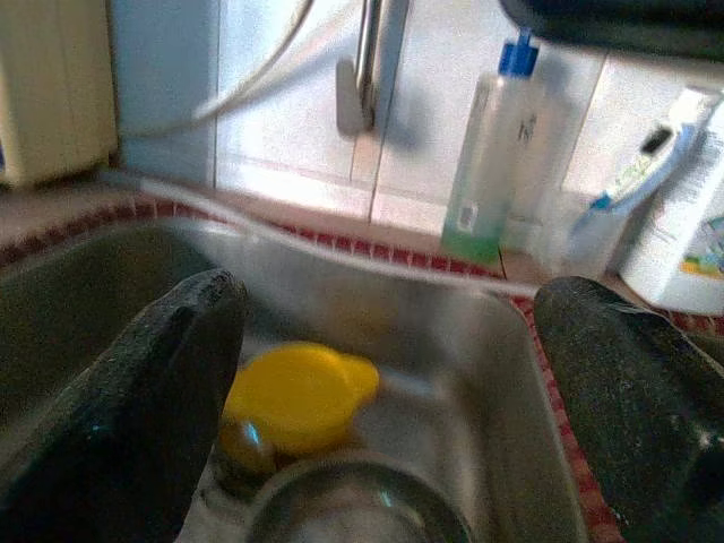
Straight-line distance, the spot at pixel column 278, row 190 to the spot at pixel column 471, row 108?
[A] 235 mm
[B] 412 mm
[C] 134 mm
A

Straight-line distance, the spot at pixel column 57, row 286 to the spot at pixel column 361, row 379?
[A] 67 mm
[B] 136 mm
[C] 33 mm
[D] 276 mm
D

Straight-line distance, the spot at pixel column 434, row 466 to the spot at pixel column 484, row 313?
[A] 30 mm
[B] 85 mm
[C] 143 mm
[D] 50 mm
C

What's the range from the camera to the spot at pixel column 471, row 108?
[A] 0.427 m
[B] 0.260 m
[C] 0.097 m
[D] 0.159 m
A

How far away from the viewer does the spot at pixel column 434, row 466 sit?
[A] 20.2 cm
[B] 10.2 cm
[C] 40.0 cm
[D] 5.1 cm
C

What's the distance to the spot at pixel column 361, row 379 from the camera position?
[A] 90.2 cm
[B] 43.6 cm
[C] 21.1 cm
B

